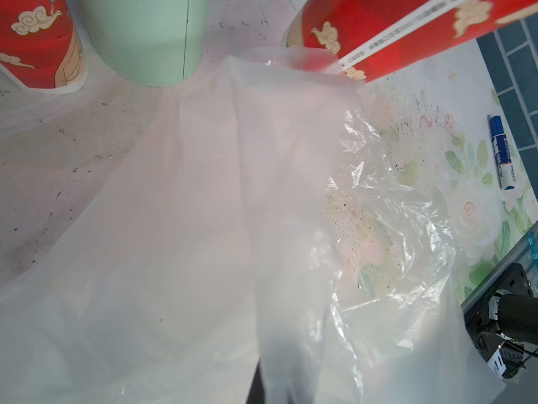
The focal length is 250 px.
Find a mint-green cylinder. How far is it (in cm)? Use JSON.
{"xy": [145, 5], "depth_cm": 16.4}
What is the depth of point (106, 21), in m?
0.180
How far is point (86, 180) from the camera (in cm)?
21.8
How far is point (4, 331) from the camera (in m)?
0.185
